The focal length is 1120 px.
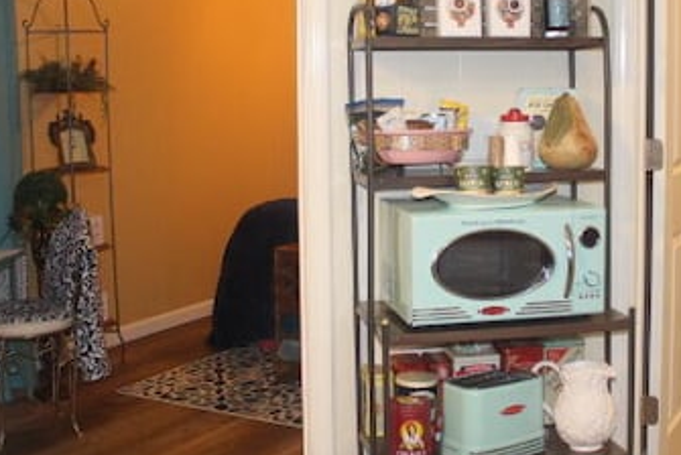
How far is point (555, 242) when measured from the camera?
2.55 m

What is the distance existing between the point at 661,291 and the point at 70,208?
259cm

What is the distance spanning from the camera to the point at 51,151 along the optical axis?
204 inches

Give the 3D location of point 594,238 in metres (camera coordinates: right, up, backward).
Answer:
(0.59, -0.03, -2.56)

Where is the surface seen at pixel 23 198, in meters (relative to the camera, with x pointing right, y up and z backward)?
(-1.28, 0.12, -4.63)

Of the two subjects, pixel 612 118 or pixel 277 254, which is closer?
pixel 612 118

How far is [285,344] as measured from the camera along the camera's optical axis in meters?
4.80

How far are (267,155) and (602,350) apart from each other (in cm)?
407

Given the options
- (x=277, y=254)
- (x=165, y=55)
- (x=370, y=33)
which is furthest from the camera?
(x=165, y=55)

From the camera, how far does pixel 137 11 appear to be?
5614 mm

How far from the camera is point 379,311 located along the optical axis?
2.78m

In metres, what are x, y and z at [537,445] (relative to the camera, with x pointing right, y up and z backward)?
(0.47, -0.52, -2.66)

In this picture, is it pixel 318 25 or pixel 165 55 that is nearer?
pixel 318 25

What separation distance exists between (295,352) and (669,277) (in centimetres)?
195

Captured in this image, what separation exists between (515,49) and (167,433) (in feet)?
7.04

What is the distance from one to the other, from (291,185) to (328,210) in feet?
13.5

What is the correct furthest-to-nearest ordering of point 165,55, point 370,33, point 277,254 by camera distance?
point 165,55 → point 277,254 → point 370,33

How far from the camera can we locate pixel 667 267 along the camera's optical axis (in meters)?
3.21

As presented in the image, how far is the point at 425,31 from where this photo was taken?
261cm

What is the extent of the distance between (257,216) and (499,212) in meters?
2.99

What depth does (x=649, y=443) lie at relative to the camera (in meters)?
3.26

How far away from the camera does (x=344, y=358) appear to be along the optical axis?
3.01m

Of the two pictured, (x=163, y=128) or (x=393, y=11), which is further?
(x=163, y=128)
